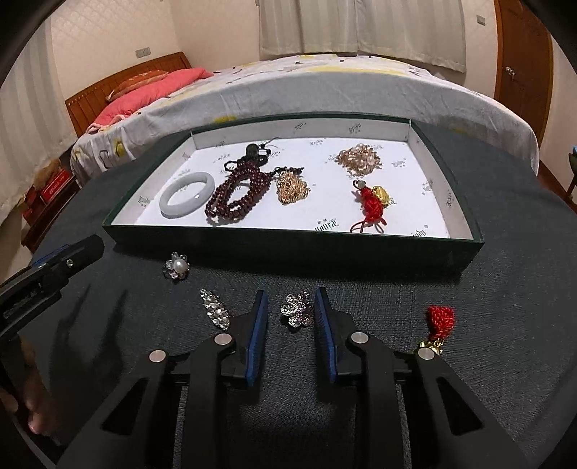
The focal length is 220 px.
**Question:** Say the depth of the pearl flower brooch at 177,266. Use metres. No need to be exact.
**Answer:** It's about 0.15 m away.

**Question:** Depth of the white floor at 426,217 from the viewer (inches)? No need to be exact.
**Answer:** Looks like 6 in.

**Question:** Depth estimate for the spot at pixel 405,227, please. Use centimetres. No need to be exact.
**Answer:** 16 cm, roughly.

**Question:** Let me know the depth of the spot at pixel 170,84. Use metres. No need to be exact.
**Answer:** About 0.97 m.

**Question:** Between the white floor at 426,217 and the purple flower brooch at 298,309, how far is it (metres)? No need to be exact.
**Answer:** Roughly 0.13 m in a straight line.

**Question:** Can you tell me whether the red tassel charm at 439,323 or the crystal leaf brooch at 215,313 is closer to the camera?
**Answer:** The red tassel charm, it seems.

